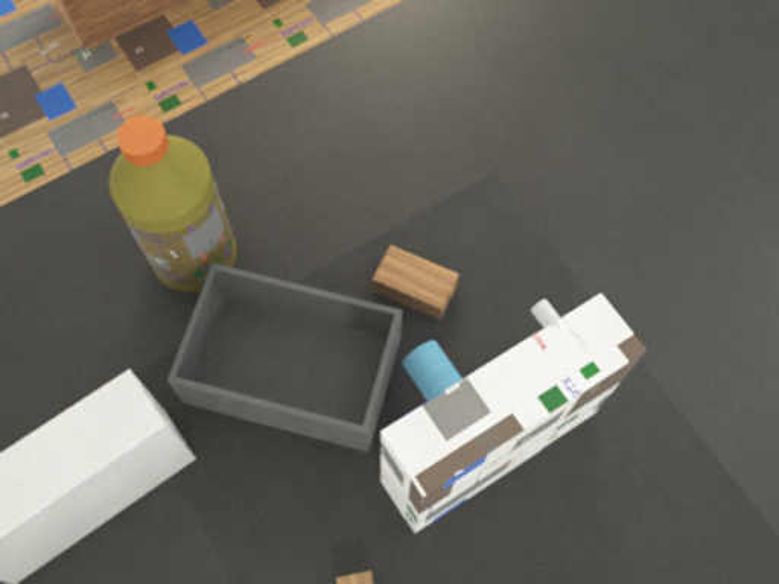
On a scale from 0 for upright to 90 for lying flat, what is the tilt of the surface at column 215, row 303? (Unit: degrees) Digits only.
1
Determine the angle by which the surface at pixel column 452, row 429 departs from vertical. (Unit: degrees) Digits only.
90
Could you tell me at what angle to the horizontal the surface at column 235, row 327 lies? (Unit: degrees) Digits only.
0
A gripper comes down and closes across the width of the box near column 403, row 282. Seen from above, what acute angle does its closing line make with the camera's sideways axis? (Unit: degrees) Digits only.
66
